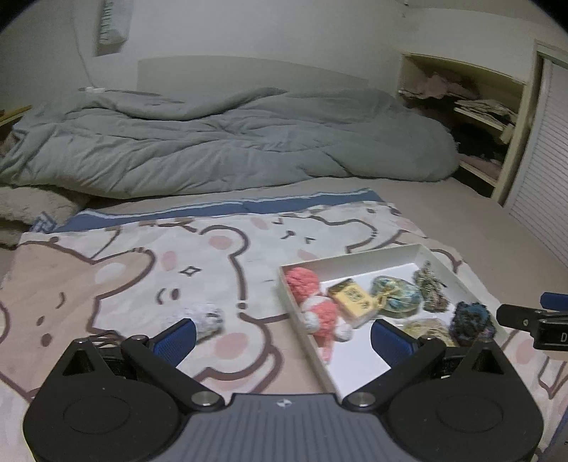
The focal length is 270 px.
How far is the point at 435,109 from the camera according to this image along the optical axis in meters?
1.06

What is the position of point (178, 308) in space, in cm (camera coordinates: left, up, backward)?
(15.6, -7.1, -36.5)

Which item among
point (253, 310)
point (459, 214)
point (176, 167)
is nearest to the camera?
point (253, 310)

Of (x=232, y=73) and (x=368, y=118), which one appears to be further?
(x=368, y=118)

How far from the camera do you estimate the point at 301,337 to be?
1.131 feet

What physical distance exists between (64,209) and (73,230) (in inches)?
5.89

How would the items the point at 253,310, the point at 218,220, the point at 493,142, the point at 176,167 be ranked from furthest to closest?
the point at 493,142 → the point at 176,167 → the point at 218,220 → the point at 253,310

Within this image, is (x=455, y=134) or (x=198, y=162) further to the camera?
(x=455, y=134)

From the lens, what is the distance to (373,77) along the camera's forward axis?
3.841 feet

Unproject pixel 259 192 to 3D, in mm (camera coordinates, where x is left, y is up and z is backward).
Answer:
(67, 187, -720)

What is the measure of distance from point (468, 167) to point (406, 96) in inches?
22.99

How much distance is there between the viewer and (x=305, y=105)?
95.6 centimetres

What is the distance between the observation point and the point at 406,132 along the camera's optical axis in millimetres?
998

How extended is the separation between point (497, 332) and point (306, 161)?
0.69 m

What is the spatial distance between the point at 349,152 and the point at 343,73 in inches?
26.34

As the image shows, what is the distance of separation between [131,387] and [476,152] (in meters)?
1.55

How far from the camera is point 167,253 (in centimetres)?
45.1

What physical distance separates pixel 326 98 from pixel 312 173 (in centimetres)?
46.1

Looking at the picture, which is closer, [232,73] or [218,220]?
[218,220]

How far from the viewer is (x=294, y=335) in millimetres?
361

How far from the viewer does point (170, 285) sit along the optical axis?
0.40 metres

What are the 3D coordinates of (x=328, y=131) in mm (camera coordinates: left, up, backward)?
(-157, 456, -856)

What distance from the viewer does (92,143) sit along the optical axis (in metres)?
0.52
